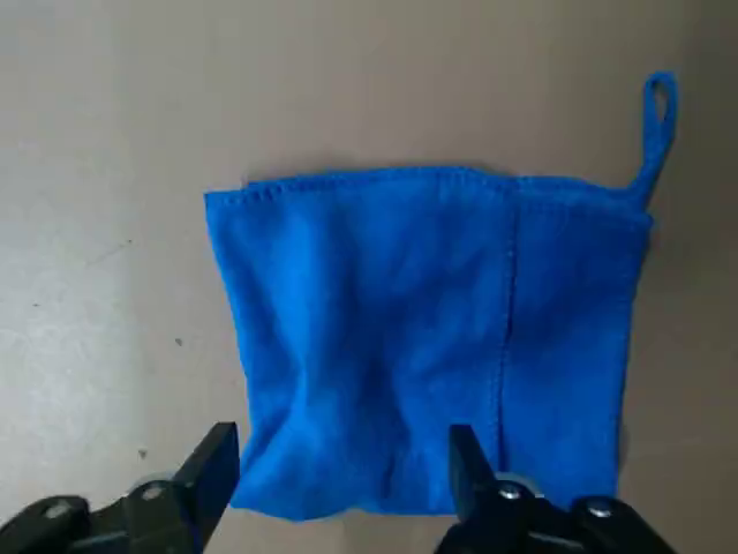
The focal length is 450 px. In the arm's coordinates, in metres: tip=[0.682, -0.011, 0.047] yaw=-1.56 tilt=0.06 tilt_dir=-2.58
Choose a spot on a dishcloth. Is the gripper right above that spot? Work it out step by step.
Dishcloth: pixel (427, 335)
Spot straight below the gripper: (347, 404)
Offset right in the picture ~ 0.033 m
Offset up in the picture ~ 0.026 m
Picture right, in the arm's axes = (cos(yaw), sin(yaw)) = (cos(-1.56), sin(-1.56)) = (0.011, -1.000)
Picture up, in the arm's axes = (-sin(yaw), cos(yaw)) = (1.000, 0.011)
Move = offset right * picture right + offset up * picture up = 0.033 * (0.011, -1.000) + 0.026 * (1.000, 0.011) = (0.026, -0.033) m
New position = tip + move = (0.682, -0.011) + (0.026, -0.033) = (0.708, -0.044) m
Distance to move = sqrt(0.026**2 + (-0.033)**2) = 0.042 m
Lined up (within 0.02 m)? 0.042 >= 0.02, so no
